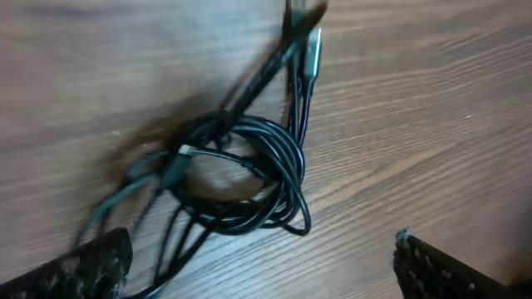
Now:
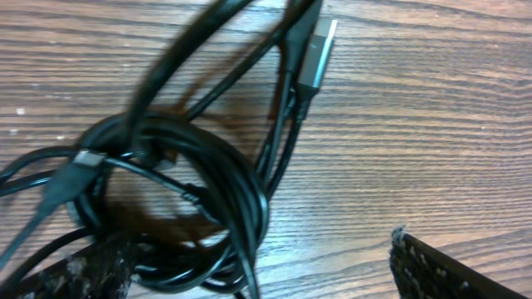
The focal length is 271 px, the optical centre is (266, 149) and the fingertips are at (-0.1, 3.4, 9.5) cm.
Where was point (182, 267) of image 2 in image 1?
[250, 214]
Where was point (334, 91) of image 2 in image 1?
[323, 73]
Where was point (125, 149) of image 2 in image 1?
[199, 141]
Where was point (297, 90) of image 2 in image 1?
[302, 79]
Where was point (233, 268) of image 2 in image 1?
[285, 206]
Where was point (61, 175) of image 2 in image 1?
[173, 164]
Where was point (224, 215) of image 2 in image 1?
[280, 171]
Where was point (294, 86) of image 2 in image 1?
[300, 77]
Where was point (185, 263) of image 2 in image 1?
[251, 212]
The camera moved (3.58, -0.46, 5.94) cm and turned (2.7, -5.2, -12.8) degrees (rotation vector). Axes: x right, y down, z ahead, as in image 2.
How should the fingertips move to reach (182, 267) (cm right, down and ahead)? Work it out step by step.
Match in image 1: (250, 214)
Lens distortion: small
Corrected for the turn = (250, 214) rotated by (-2.7, 5.2, 12.8) degrees = (259, 225)
Shift in x = 259 - 182 = 77 px
Pixels from centre = 259 - 266 = -7 px
Depth = (focal length × move right - pixels from centre × move ahead) / shift = (271 × 3.58 - (-7) × 5.94) / 77 = (970.18 - (-41.58)) / 77 = 1011.76 / 77 = 13.1 cm
Right of the camera = (x - centre x) × depth / focal length = (182 - 266) × 13.1 / 271 = -4.1 cm
Down from the camera = (y - centre y) × depth / focal length = (267 - 149) × 13.1 / 271 = 5.7 cm
From the fingertips = (right, down, depth) - fingertips = (-4.1, 5.7, 13.1) - (-0.1, 3.4, 9.5) = (-4.0, 2.3, 3.6) cm
Between the fingers? no
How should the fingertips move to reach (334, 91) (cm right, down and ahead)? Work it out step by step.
Match in image 1: (323, 73)
Lens distortion: small
Corrected for the turn = (323, 73) rotated by (-2.7, 5.2, 12.8) degrees = (363, 102)
Shift in x = 363 - 334 = 29 px
Pixels from centre = 363 - 266 = 97 px
Depth = (focal length × move right - pixels from centre × move ahead) / shift = (271 × 3.58 - 97 × 5.94) / 29 = (970.18 - 576.18) / 29 = 394 / 29 = 13.6 cm
Right of the camera = (x - centre x) × depth / focal length = (334 - 266) × 13.6 / 271 = 3.4 cm
Down from the camera = (y - centre y) × depth / focal length = (91 - 149) × 13.6 / 271 = -2.9 cm
From the fingertips = (right, down, depth) - fingertips = (3.4, -2.9, 13.6) - (-0.1, 3.4, 9.5) = (3.5, -6.3, 4.1) cm
Between the fingers? no
